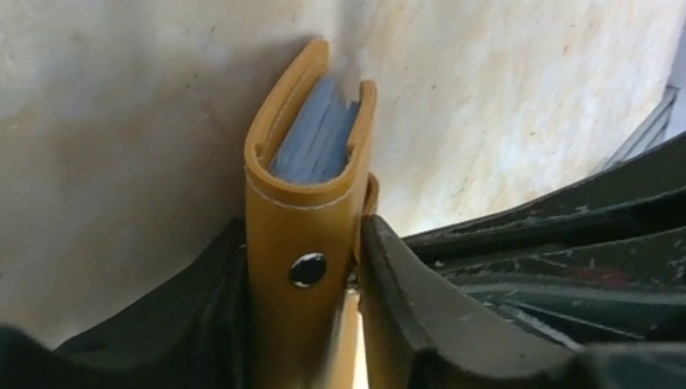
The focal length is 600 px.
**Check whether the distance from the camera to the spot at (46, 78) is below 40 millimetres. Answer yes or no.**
No.

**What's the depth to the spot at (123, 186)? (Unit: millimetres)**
118 millimetres.

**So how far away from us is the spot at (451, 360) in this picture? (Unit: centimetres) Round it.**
6 centimetres.

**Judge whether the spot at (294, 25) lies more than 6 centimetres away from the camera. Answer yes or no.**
Yes.

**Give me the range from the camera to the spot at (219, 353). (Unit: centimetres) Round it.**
9 centimetres.

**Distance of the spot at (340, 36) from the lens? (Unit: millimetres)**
158 millimetres.

